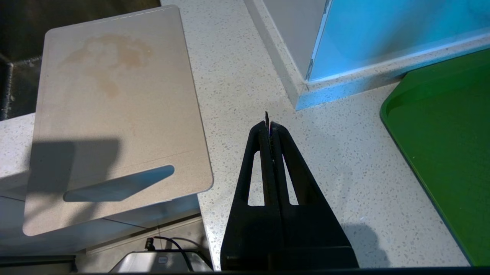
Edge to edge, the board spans 258 mm.
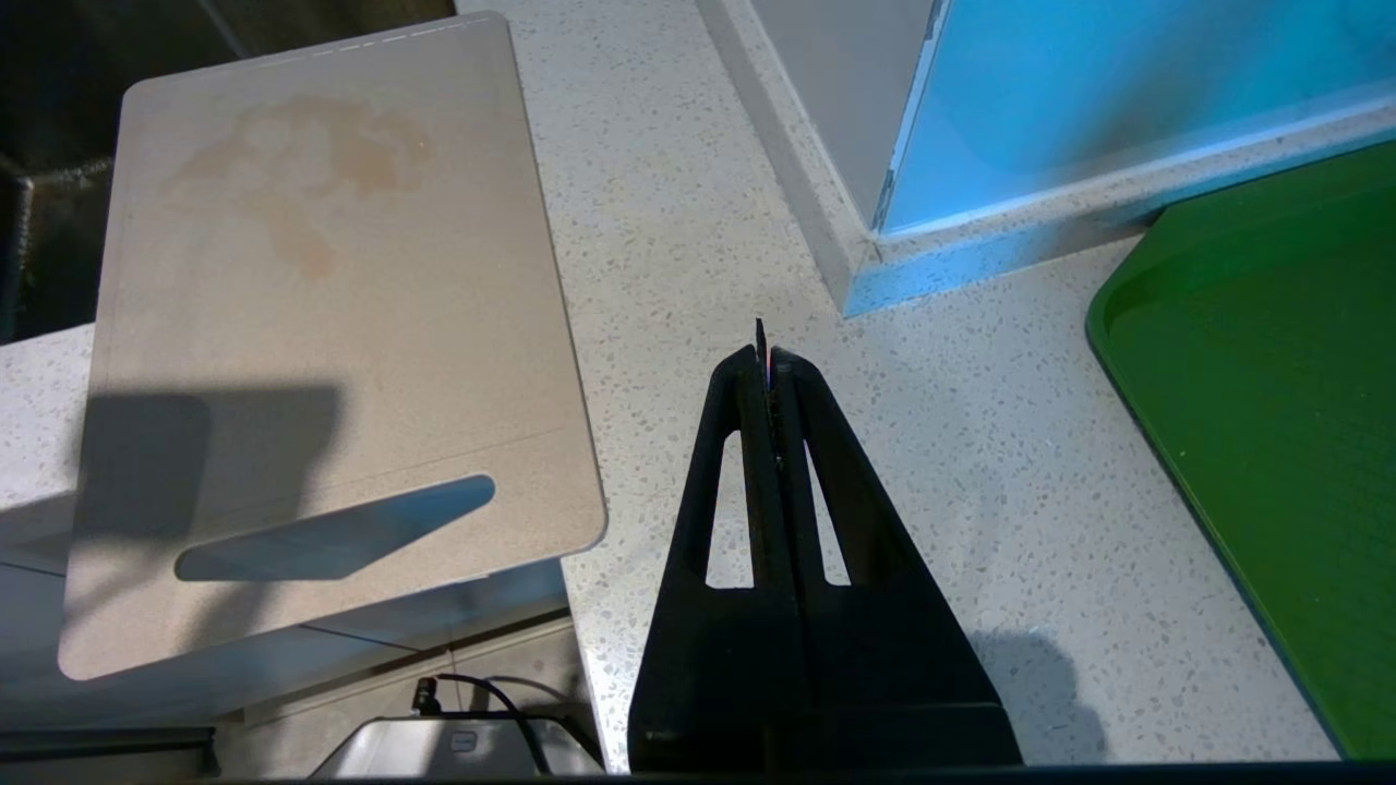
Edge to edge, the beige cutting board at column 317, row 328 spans 259 mm.
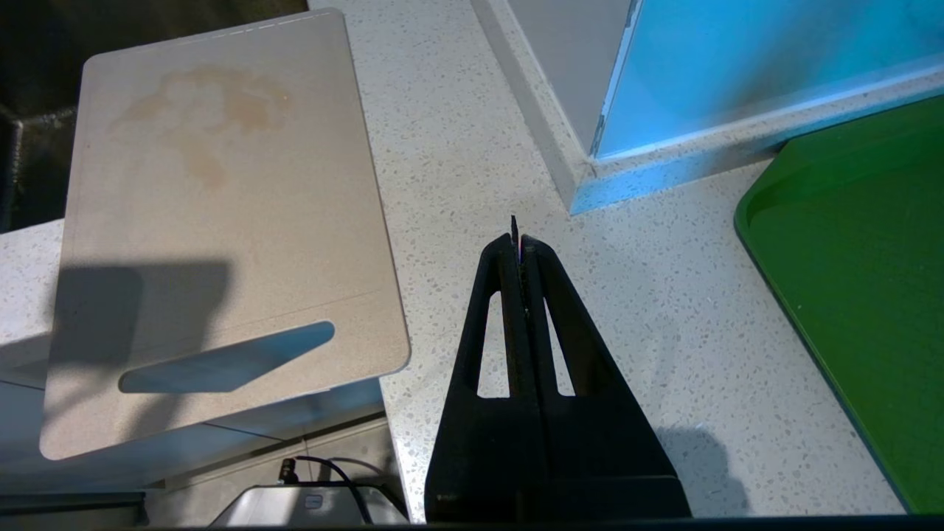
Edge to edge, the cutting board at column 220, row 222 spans 258 mm.
